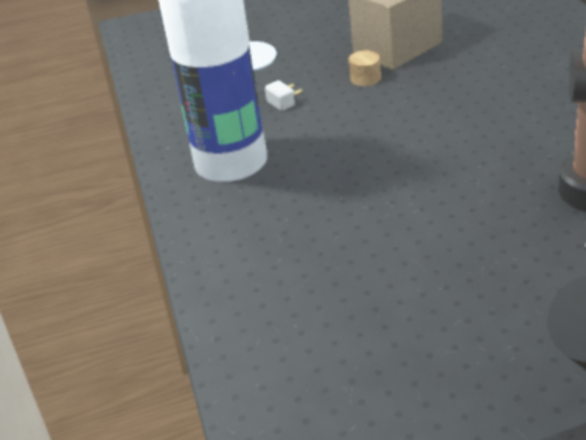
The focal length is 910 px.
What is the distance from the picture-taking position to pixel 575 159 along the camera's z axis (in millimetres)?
959

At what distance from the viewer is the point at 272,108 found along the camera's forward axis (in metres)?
1.21

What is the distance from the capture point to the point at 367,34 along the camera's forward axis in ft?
4.13

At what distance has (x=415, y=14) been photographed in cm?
123.5

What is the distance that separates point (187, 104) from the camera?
1.04 metres

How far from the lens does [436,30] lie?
4.197 ft

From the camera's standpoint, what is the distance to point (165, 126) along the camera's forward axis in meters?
1.20

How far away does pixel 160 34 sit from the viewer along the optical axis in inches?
55.58

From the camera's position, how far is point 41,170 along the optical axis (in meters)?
2.79
